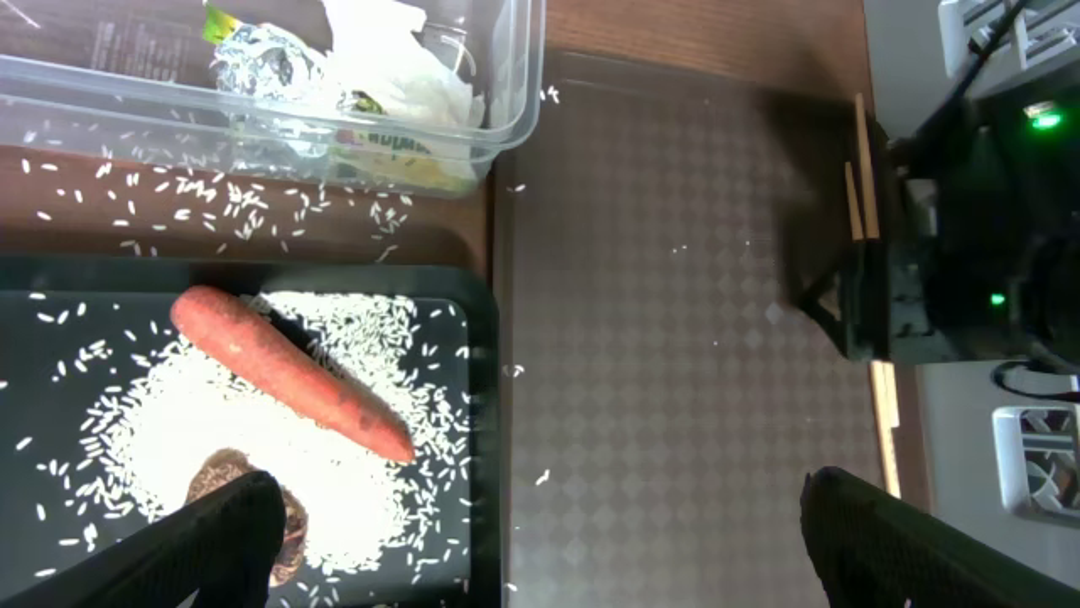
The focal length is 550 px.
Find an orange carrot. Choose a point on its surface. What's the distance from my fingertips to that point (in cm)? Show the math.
Where the fingertips would meet: at (538, 498), depth ≈ 9.5 cm
Orange carrot: at (226, 330), depth ≈ 25.2 cm
Forward = object depth - fingertip depth = 25.2 - 9.5 = 15.7 cm
Right of the fingertips ≈ -14.6 cm
Down from the fingertips ≈ -2.2 cm
Total distance = √(forward² + right² + down²) = √(15.7² + (-14.6)² + (-2.2)²) = 21.6 cm
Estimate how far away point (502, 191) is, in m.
0.330
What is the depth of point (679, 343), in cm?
34.4
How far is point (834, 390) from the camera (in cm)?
36.8
